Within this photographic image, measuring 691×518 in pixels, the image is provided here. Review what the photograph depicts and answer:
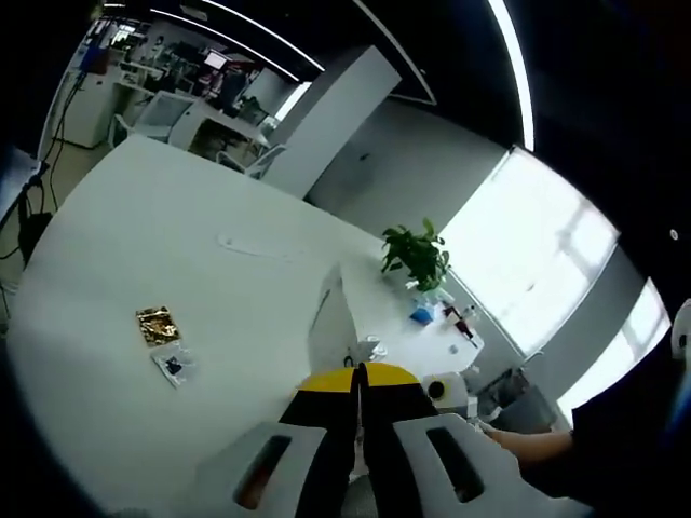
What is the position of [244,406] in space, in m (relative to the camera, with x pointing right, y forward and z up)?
(-0.157, 0.262, -0.220)

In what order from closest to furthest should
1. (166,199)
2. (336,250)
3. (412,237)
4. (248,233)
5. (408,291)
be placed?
(166,199) < (248,233) < (336,250) < (412,237) < (408,291)

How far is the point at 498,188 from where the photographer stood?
2.19m

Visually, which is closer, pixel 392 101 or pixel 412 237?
pixel 412 237

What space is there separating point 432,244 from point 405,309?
1.149 feet

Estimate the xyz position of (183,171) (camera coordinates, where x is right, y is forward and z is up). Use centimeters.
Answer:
(-60.3, 61.7, 31.8)

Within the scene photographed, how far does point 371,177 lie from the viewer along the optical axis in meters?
3.29

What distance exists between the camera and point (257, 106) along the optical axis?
2884mm

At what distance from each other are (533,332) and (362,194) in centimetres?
293.3

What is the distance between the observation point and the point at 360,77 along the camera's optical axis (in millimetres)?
2280

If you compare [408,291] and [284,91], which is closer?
[408,291]

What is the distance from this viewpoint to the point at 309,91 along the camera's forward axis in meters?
2.53

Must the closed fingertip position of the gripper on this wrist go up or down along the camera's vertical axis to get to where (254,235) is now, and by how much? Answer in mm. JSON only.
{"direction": "up", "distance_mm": 122}

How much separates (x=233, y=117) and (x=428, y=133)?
2.71 m

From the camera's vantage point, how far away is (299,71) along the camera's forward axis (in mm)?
4026

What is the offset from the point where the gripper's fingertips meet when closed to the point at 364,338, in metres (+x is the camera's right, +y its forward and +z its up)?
(0.043, 0.492, -0.173)

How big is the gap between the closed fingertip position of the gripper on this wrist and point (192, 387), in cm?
27.6

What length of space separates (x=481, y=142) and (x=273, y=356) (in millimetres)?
3209

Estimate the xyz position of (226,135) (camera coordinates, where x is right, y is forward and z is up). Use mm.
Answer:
(-1667, 2420, 1667)

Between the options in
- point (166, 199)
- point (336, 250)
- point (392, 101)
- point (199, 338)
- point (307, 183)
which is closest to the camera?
point (199, 338)

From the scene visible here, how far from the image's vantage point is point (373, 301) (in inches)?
33.50

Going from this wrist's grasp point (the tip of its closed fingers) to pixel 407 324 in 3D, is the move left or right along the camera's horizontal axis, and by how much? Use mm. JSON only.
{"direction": "right", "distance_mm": 240}

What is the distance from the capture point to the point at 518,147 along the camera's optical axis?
79.11 inches

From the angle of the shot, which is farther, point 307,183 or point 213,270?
point 307,183

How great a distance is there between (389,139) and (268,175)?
1939 millimetres

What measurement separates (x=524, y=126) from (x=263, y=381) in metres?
2.66

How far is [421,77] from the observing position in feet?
7.28
